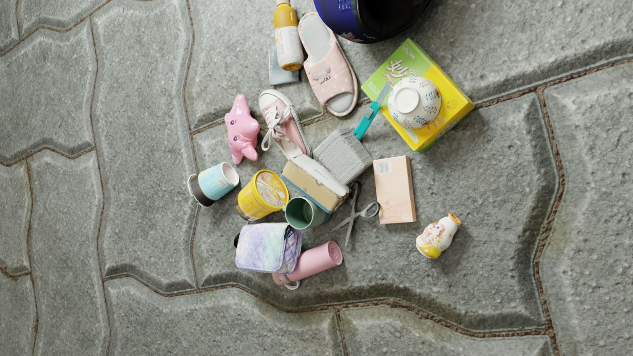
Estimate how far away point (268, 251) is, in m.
1.174
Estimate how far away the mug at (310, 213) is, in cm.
116.6
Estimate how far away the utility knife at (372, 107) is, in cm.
106.0
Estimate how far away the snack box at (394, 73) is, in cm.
102.8
